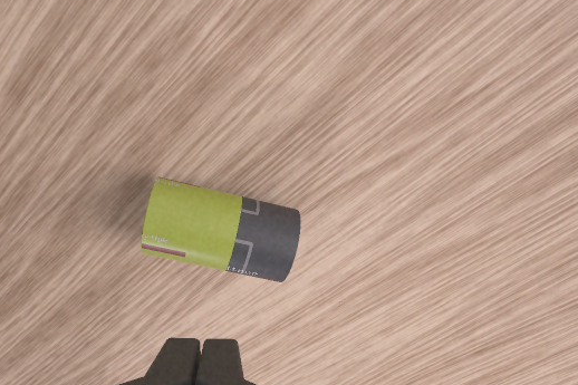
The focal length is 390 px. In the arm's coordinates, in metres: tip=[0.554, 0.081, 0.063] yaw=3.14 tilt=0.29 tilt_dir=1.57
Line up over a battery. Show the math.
Battery: pixel (220, 230)
Where the gripper would land: (217, 250)
Gap right in the image ≈ 0.001 m
Gap up in the image ≈ 0.008 m
Image right, in the arm's axes = (cos(yaw), sin(yaw)) = (cos(3.14), sin(3.14)) = (-1.000, 0.002)
Image up, in the arm's axes = (-sin(yaw), cos(yaw)) = (-0.002, -1.000)
Move = gap right × image right + gap up × image up = 0.001 × (-1.000, 0.002) + 0.008 × (-0.002, -1.000) = (-0.001, -0.008) m
Target = tip + move = (0.554, 0.081) + (-0.001, -0.008) = (0.553, 0.073) m
Distance to move = √((-0.001)² + (-0.008)²) = 0.008 m
Lined up already (within 0.02 m)? 0.008 < 0.02, so yes
